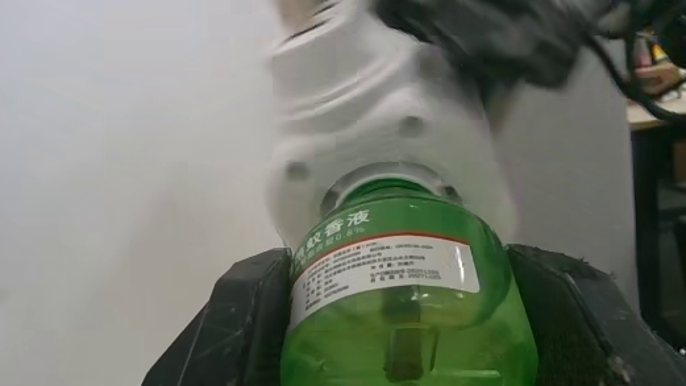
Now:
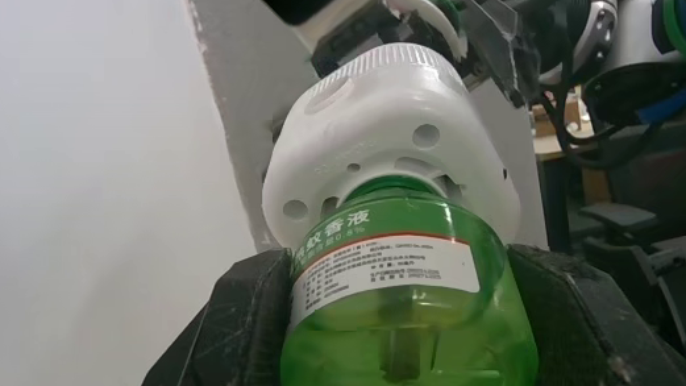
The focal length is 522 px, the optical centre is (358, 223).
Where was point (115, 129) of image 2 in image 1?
[180, 81]
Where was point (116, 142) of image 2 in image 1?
[181, 94]
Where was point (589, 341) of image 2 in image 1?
on the gripper
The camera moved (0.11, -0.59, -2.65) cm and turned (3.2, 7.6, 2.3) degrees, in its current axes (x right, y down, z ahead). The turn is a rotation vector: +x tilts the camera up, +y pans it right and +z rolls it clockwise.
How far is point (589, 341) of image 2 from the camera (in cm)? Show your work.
In image 1: it moves with the camera, so can't triangulate
Depth: about 6.7 cm
